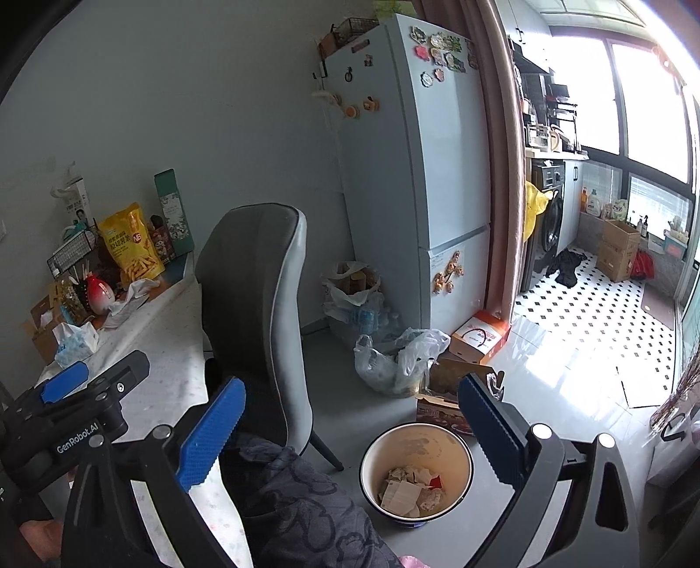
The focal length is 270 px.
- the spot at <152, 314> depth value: 519 mm.
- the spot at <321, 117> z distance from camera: 1012 mm.
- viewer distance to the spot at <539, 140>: 1158 mm.
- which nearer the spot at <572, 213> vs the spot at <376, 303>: The spot at <376, 303>.
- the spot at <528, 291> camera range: 1555 mm.
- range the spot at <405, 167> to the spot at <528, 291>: 1324 mm.
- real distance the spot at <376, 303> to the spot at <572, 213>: 2023 mm.
